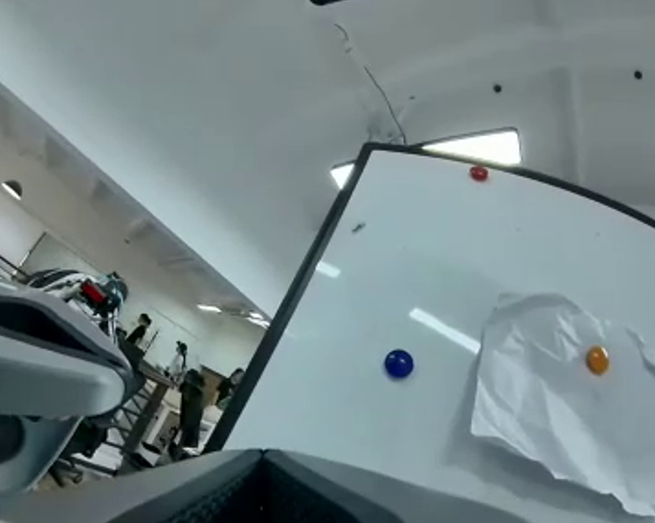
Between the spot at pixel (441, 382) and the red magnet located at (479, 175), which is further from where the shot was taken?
the red magnet located at (479, 175)
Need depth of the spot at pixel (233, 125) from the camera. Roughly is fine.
264 cm
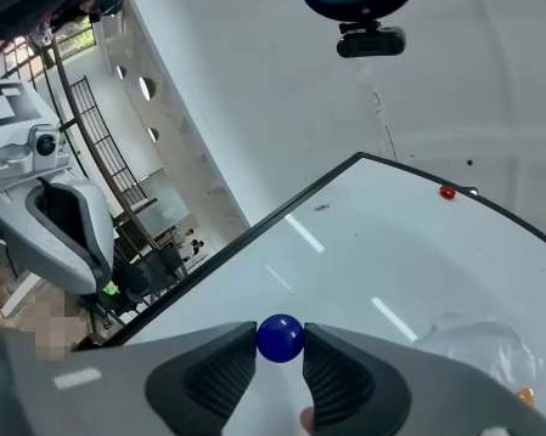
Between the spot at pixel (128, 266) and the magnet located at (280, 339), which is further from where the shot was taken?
the spot at pixel (128, 266)
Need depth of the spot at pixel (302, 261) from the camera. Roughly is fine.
21 cm
